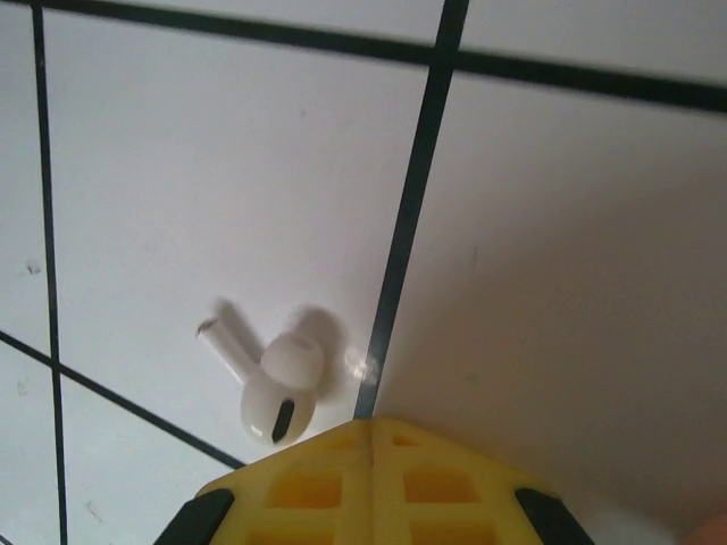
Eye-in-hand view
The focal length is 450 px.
Give the 3D distance separating the spot at pixel (x=180, y=175) and the white earbud at (x=276, y=392). Answer: Estimated: 0.053 m.
Give the 3D distance separating the counter at (x=568, y=227) and the spot at pixel (x=389, y=341). Answer: Estimated: 0.038 m.
Give the 3D distance separating the spot at pixel (x=675, y=318) and the spot at pixel (x=342, y=229). Answer: Estimated: 0.057 m.
Give the 3D distance separating the spot at pixel (x=250, y=219) and the spot at pixel (x=459, y=170). Answer: Estimated: 0.045 m.
Estimate the camera's range to the white earbud at (x=276, y=392). Answer: Somewhere near 0.100 m.
What is the distance between the camera and the counter at (x=568, y=227)? Answer: That's 0.070 m.
At what distance from the camera does the spot at pixel (x=675, y=318) appear? Answer: 0.067 m.
